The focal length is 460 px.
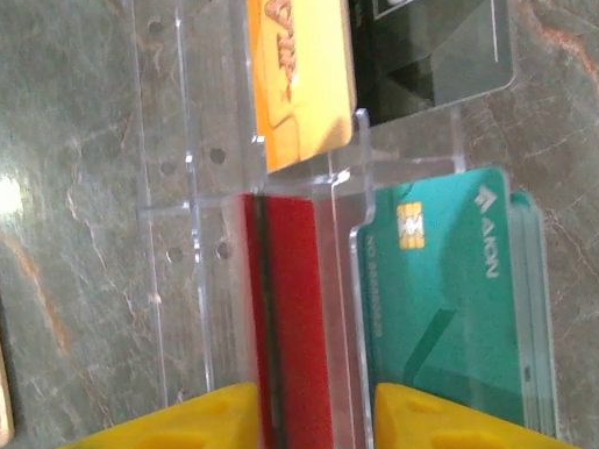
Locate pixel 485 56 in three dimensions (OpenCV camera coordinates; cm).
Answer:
(4.0, -3.6, 9.6)

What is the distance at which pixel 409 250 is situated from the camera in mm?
109

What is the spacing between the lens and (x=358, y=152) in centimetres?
11.3

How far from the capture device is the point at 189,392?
7.75 inches

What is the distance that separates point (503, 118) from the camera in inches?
8.00

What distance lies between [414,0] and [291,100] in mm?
41

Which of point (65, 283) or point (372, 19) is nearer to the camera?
point (372, 19)

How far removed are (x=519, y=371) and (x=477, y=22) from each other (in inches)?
2.88

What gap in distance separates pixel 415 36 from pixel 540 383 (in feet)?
0.27

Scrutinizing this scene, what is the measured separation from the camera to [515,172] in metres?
0.20

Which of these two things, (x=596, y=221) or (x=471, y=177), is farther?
(x=596, y=221)

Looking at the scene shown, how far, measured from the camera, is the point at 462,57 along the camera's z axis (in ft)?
0.33

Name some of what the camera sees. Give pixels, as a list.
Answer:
- clear rack (185, 135)
- red card (296, 308)

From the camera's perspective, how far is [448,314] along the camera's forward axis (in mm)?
100

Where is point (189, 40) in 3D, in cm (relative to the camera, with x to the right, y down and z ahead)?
(-4.8, -8.0, 20.1)

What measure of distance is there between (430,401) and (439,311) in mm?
27

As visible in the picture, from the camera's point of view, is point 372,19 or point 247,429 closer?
point 247,429

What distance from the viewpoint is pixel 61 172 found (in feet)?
0.65
